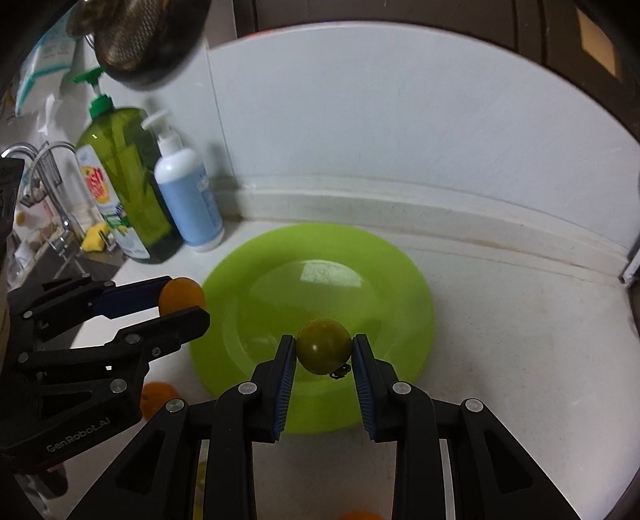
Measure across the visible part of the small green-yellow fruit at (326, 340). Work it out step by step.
Real size ≈ 2.9 cm
Edges: (318, 375), (331, 319)
Size in the image = √((331 - 318)² + (375 - 319)²) = 57 px
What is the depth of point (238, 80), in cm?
20.5
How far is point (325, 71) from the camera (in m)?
0.189
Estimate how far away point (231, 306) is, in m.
0.228
